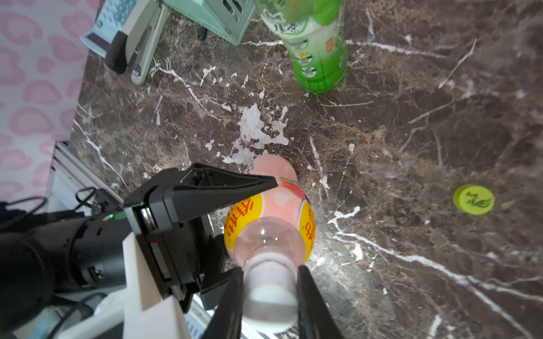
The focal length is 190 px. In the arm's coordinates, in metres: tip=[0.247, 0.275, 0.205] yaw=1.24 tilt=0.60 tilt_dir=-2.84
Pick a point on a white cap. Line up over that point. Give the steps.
White cap: at (270, 297)
Where the gripper would land: (270, 278)
Error right in the picture ≈ 0.004 m
Error up in the picture ≈ -0.002 m
Picture right, in the arm's axes = (cos(yaw), sin(yaw)) = (cos(1.24), sin(1.24)) = (0.325, 0.946)
Picture up, in the arm's axes = (-sin(yaw), cos(yaw)) = (-0.946, 0.325)
Move = error right × picture right + error up × picture up = 0.004 × (0.325, 0.946) + (-0.002) × (-0.946, 0.325) = (0.003, 0.003) m
New position = tip + move = (0.247, 0.275) + (0.003, 0.003) = (0.250, 0.278) m
Distance to move = √(0.003² + 0.003²) = 0.004 m
Already lined up (within 0.02 m)? 0.004 < 0.02, so yes
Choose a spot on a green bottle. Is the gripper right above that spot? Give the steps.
Green bottle: at (306, 23)
Where the gripper would land: (270, 278)
Error right in the picture ≈ 0.009 m
Error up in the picture ≈ 0.146 m
Picture right, in the arm's axes = (cos(yaw), sin(yaw)) = (cos(1.24), sin(1.24)) = (0.325, 0.946)
Picture up, in the arm's axes = (-sin(yaw), cos(yaw)) = (-0.946, 0.325)
Move = error right × picture right + error up × picture up = 0.009 × (0.325, 0.946) + 0.146 × (-0.946, 0.325) = (-0.135, 0.056) m
New position = tip + move = (0.247, 0.275) + (-0.135, 0.056) = (0.112, 0.331) m
Distance to move = √((-0.135)² + 0.056²) = 0.146 m
Lined up (within 0.02 m)? 0.146 ≥ 0.02, so no
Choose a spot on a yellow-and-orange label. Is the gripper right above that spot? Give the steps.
Yellow-and-orange label: at (246, 211)
Where the gripper would land: (270, 278)
Error right in the picture ≈ -0.030 m
Error up in the picture ≈ 0.023 m
Picture right, in the arm's axes = (cos(yaw), sin(yaw)) = (cos(1.24), sin(1.24)) = (0.325, 0.946)
Picture up, in the arm's axes = (-sin(yaw), cos(yaw)) = (-0.946, 0.325)
Move = error right × picture right + error up × picture up = -0.030 × (0.325, 0.946) + 0.023 × (-0.946, 0.325) = (-0.032, -0.021) m
New position = tip + move = (0.247, 0.275) + (-0.032, -0.021) = (0.215, 0.254) m
Distance to move = √((-0.032)² + (-0.021)²) = 0.038 m
Lined up (within 0.02 m)? 0.038 ≥ 0.02, so no
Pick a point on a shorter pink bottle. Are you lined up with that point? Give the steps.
Shorter pink bottle: at (270, 223)
Where the gripper would land: (270, 278)
Error right in the picture ≈ -0.012 m
Error up in the picture ≈ 0.018 m
Picture right, in the arm's axes = (cos(yaw), sin(yaw)) = (cos(1.24), sin(1.24)) = (0.325, 0.946)
Picture up, in the arm's axes = (-sin(yaw), cos(yaw)) = (-0.946, 0.325)
Move = error right × picture right + error up × picture up = -0.012 × (0.325, 0.946) + 0.018 × (-0.946, 0.325) = (-0.021, -0.006) m
New position = tip + move = (0.247, 0.275) + (-0.021, -0.006) = (0.226, 0.269) m
Distance to move = √((-0.021)² + (-0.006)²) = 0.022 m
Lined up (within 0.02 m)? 0.022 ≥ 0.02, so no
